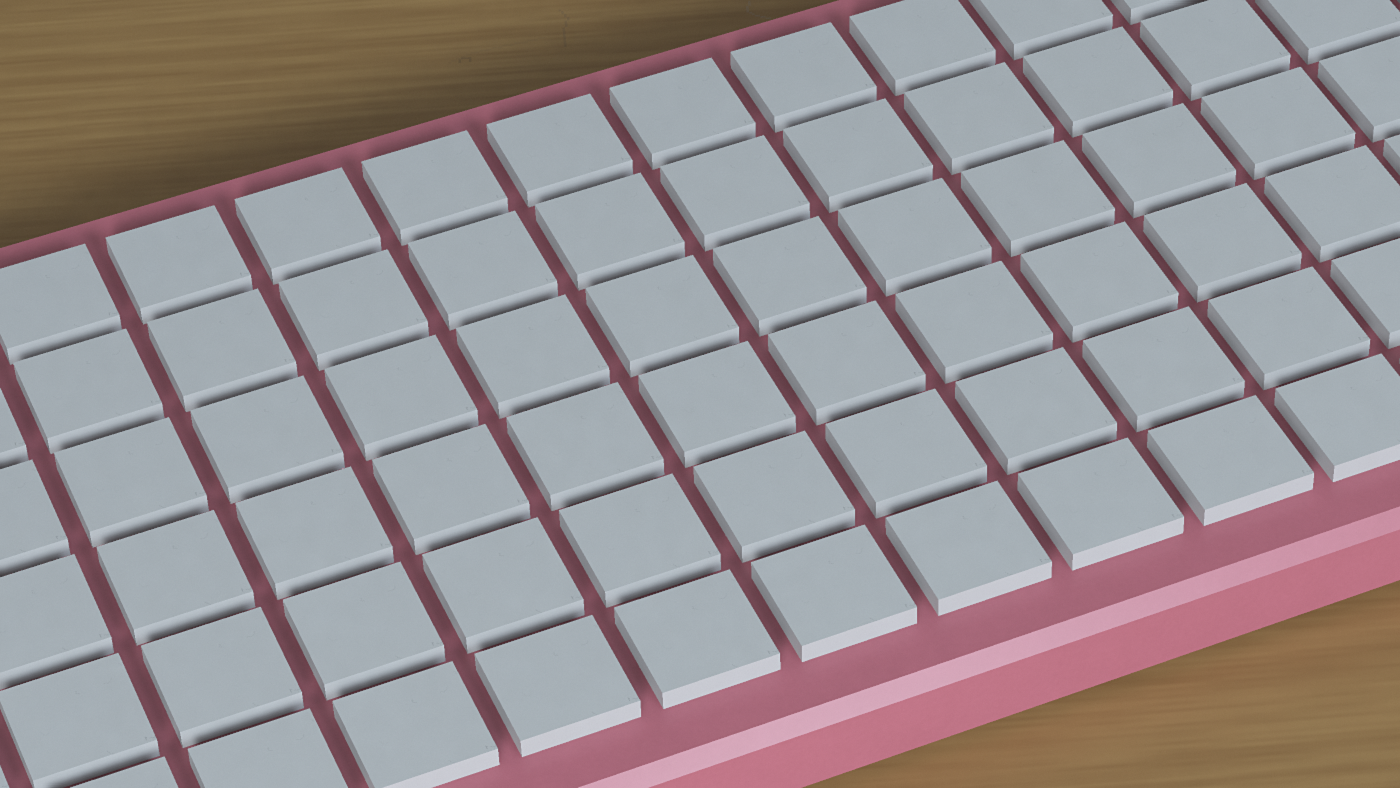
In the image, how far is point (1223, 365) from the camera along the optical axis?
0.573 metres

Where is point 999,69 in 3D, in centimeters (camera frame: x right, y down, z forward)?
(4.3, -4.7, 61.8)

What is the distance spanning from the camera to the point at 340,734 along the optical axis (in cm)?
53.5

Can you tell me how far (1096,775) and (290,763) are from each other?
102mm

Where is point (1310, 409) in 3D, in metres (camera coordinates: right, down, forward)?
(0.081, 0.002, 0.566)

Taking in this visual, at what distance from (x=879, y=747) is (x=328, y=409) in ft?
0.298

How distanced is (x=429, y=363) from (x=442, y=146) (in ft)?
0.146

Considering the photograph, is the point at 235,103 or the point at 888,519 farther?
the point at 235,103

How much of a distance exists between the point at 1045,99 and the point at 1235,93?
0.089ft

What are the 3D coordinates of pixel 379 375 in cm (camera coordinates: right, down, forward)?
(-4.3, -0.2, 57.7)

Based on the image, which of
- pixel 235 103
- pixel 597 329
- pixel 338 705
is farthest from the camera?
pixel 235 103

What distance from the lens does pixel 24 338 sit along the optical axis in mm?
584

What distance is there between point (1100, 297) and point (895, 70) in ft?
0.182

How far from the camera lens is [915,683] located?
0.539 meters

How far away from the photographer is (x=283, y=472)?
22.22 inches

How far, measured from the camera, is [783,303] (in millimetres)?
584

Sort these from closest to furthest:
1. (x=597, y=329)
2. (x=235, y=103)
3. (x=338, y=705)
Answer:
(x=338, y=705) → (x=597, y=329) → (x=235, y=103)

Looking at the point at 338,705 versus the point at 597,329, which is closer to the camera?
the point at 338,705

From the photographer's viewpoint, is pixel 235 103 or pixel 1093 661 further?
pixel 235 103

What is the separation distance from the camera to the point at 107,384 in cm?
57.7

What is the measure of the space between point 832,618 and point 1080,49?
0.117 meters

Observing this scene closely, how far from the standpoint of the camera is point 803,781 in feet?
1.776

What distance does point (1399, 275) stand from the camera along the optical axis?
58.4 cm
